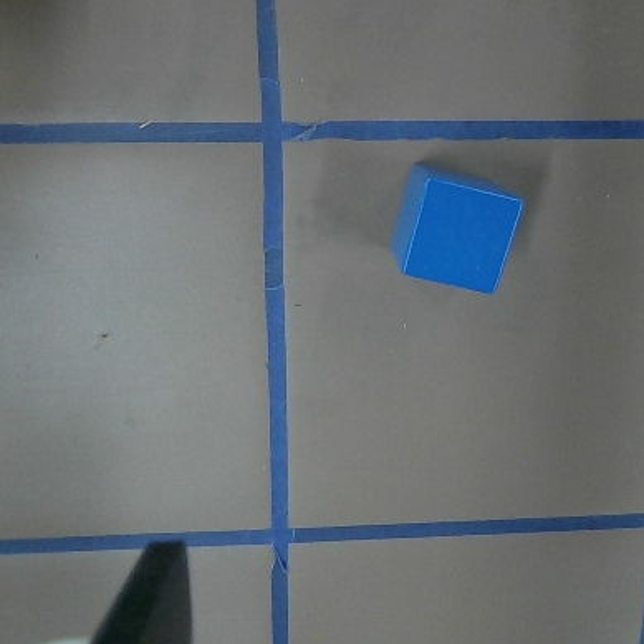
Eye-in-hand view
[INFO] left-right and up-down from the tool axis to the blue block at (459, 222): 34 mm right; 60 mm up.
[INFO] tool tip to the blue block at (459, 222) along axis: 213 mm.
